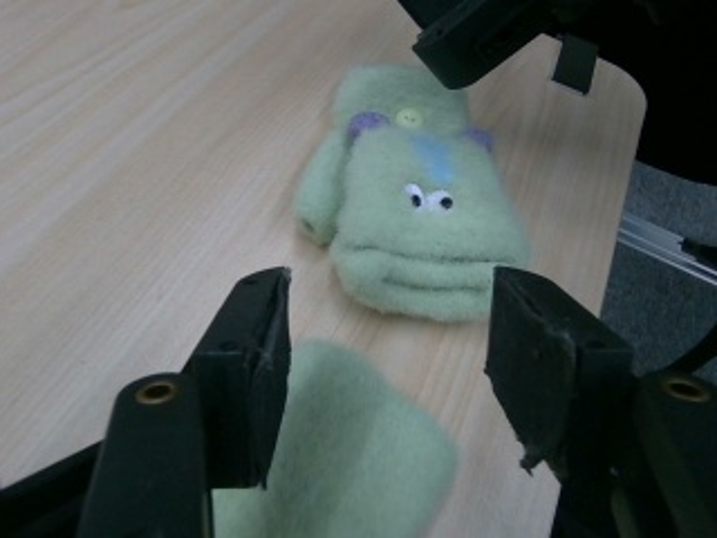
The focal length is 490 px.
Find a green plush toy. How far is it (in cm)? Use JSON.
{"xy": [402, 200], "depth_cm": 16.7}
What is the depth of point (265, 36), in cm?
23.8
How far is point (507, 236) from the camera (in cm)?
17.1
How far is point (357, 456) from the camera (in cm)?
14.2
